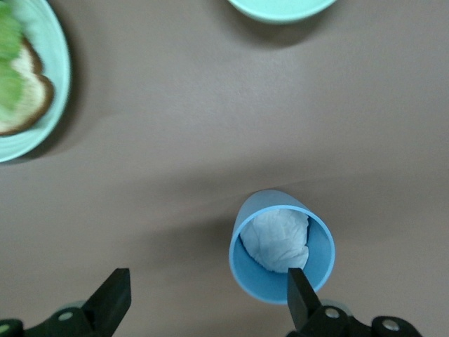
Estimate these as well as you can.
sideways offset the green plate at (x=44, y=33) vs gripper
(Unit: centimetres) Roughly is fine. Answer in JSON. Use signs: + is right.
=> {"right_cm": -17}
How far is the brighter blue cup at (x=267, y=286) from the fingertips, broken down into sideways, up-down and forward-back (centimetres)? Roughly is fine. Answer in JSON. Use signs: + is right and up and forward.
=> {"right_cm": 4, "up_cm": -4, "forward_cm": 6}
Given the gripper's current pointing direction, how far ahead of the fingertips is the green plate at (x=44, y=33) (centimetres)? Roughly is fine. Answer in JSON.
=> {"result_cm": 12}
